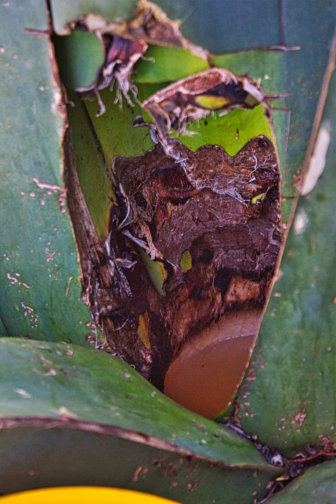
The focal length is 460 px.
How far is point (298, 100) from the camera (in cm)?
27.1
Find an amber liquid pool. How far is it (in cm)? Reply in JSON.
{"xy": [209, 370], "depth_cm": 53.1}
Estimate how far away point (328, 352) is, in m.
0.257
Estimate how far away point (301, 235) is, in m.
0.237
